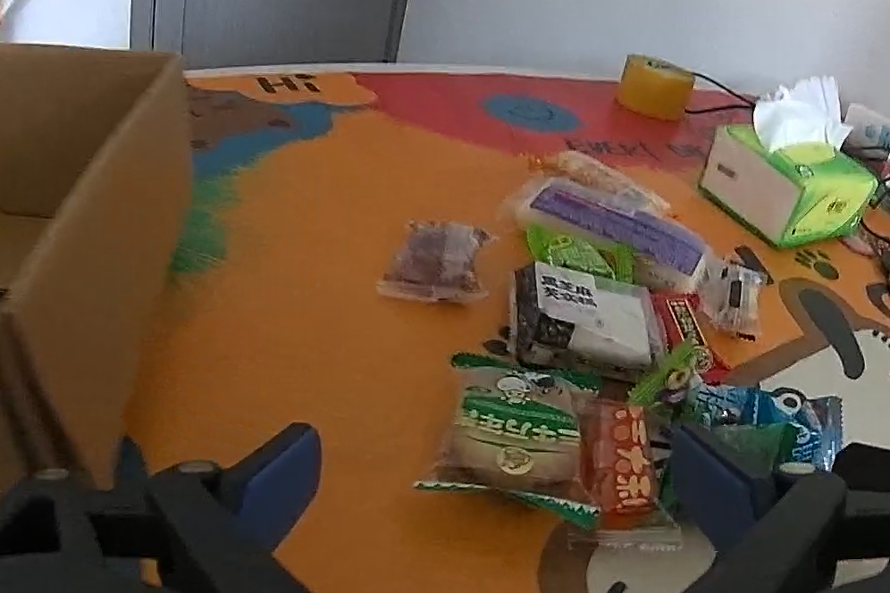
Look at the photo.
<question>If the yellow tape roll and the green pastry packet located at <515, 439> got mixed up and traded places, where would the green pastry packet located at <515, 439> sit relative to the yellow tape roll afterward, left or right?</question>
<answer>Right.</answer>
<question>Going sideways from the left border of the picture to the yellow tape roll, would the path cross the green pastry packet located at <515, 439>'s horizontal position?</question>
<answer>Yes.</answer>
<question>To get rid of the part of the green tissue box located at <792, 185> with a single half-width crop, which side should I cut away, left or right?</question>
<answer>Right.</answer>
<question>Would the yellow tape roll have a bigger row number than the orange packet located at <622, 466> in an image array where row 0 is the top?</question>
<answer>No.</answer>
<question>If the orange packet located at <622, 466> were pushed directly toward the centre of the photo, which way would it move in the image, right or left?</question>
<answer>Left.</answer>
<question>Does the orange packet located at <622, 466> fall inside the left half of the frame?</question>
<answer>No.</answer>
